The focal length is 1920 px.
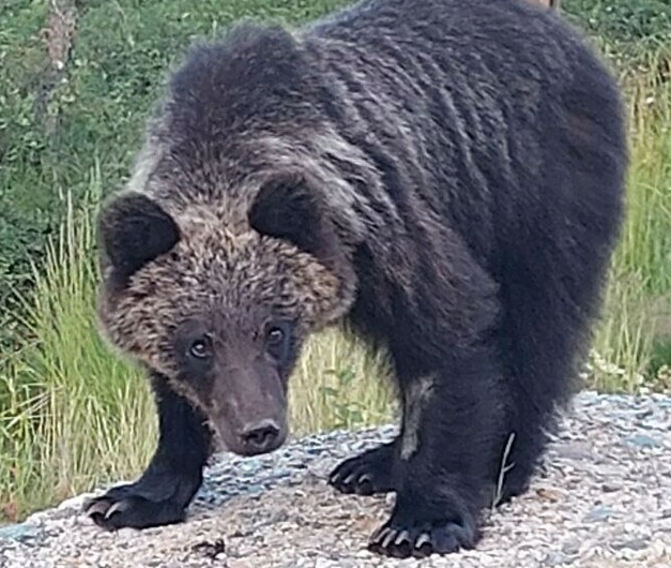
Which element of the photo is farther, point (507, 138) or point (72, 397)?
point (72, 397)

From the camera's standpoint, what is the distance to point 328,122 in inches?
208

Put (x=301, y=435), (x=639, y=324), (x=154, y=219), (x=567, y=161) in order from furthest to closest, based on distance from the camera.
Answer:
1. (x=639, y=324)
2. (x=301, y=435)
3. (x=567, y=161)
4. (x=154, y=219)

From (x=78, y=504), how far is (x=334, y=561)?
44.5 inches

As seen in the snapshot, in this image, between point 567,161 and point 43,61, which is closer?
point 567,161

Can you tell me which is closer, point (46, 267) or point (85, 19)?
point (46, 267)

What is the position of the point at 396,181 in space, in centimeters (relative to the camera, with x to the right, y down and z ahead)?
(17, -28, 528)

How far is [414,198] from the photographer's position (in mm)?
5311

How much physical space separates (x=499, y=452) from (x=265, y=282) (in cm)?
104

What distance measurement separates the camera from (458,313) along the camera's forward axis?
5.22 metres

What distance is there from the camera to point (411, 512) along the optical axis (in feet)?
17.2

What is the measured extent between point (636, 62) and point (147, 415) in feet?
21.8

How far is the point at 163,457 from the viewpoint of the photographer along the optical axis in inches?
220

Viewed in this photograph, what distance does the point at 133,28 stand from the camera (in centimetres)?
1818

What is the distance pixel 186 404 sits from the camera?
215 inches

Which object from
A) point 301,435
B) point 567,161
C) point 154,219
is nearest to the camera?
point 154,219

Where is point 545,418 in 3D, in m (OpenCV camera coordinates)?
(0.63, 0.40, 5.77)

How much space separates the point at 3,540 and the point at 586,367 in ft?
8.62

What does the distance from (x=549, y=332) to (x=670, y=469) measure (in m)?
0.60

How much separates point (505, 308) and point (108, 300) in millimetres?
1261

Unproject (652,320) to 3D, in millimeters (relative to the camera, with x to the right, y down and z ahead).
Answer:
(1466, 171, 8953)

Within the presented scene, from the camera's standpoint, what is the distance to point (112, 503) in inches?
221

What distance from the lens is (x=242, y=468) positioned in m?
6.22
